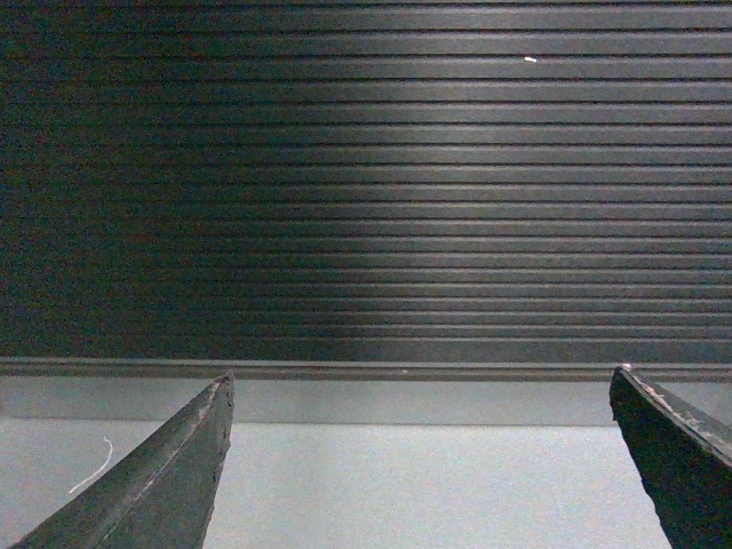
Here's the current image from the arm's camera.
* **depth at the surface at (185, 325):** 619 millimeters
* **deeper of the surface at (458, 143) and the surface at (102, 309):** the surface at (102, 309)
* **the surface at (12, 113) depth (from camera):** 508 millimeters
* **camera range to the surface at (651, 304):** 605 millimeters
